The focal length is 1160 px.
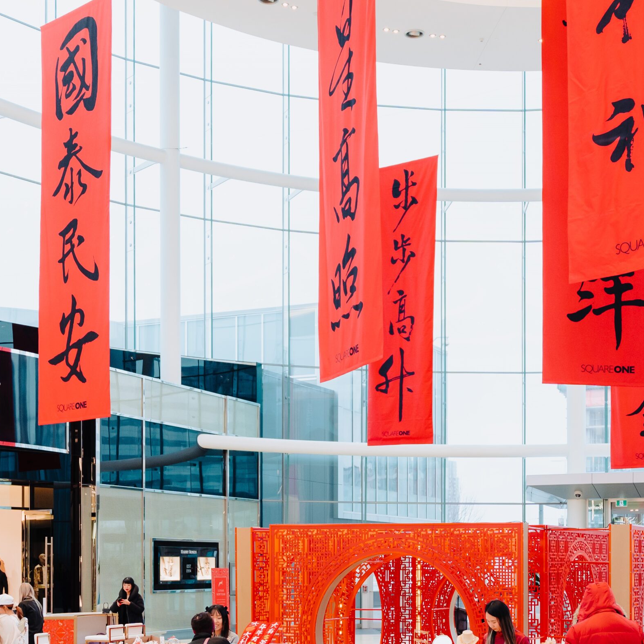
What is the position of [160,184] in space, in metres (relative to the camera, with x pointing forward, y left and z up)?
(22.19, 3.06, 2.61)

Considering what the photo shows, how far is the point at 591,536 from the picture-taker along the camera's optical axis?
13732 millimetres

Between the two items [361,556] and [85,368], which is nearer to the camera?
[85,368]

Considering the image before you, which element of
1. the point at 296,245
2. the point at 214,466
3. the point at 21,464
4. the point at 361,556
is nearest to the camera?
the point at 361,556

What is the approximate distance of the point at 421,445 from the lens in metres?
21.2

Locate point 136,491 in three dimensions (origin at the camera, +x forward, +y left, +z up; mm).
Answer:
(19476, 3094, -2831)

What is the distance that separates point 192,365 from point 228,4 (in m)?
7.98

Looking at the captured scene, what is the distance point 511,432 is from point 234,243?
7449mm

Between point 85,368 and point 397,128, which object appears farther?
point 397,128

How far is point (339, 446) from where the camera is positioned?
73.1ft

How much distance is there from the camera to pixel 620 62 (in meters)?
5.78

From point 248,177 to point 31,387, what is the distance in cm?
737

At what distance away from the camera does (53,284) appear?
935cm

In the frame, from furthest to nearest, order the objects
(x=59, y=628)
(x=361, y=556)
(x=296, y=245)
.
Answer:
(x=296, y=245)
(x=59, y=628)
(x=361, y=556)

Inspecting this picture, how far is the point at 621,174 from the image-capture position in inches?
221

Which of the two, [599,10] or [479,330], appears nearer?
[599,10]

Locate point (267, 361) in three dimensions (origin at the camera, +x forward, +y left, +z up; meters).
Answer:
(25.37, 1.20, -0.88)

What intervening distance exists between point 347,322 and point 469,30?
1225 cm

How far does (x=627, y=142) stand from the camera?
5.61 meters

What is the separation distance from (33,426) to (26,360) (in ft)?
3.35

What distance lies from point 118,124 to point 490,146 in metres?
8.46

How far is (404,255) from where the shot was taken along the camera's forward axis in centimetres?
1256

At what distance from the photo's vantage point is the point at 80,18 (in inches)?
382
